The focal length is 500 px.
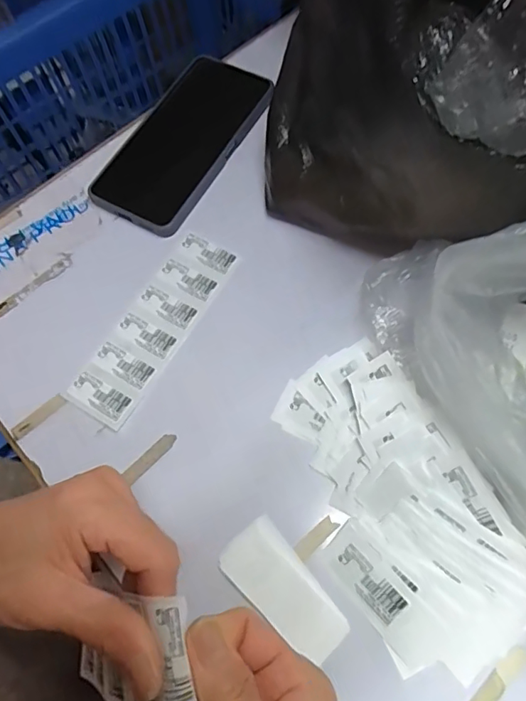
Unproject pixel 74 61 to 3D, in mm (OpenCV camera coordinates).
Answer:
(-371, -571, 995)

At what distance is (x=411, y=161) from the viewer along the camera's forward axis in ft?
0.879

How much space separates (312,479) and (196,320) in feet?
0.440

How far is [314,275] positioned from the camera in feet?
1.161

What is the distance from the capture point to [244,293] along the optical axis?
0.357 meters

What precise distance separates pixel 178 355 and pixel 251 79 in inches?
9.87

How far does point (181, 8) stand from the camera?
39.44 inches

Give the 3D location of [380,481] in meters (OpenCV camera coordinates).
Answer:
(0.069, 0.077, 0.296)

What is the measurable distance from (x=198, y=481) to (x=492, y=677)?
0.192 metres

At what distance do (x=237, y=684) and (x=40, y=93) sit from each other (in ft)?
3.792

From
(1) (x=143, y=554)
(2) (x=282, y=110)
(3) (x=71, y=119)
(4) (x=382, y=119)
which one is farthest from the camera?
(3) (x=71, y=119)

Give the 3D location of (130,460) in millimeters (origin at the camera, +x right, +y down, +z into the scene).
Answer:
(-84, 70, 321)

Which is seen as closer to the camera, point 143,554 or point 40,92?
point 143,554

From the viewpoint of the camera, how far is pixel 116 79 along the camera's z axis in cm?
104.2

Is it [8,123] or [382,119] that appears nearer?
[382,119]

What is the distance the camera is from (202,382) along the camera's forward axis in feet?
1.109

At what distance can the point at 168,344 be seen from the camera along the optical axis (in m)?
0.348

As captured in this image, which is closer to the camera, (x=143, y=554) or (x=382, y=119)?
(x=143, y=554)

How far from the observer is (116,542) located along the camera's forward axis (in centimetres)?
20.7

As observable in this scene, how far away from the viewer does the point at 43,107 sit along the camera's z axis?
1.031m

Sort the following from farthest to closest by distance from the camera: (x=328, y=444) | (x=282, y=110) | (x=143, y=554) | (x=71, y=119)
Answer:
(x=71, y=119), (x=282, y=110), (x=328, y=444), (x=143, y=554)

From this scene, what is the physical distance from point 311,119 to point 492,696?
1.138 feet

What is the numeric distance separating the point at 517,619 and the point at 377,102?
0.933 feet
